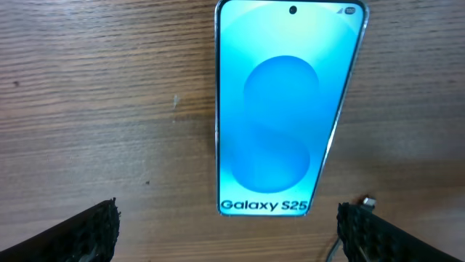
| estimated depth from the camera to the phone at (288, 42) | 113 mm |
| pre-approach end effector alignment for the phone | right: 27 mm; up: 61 mm |
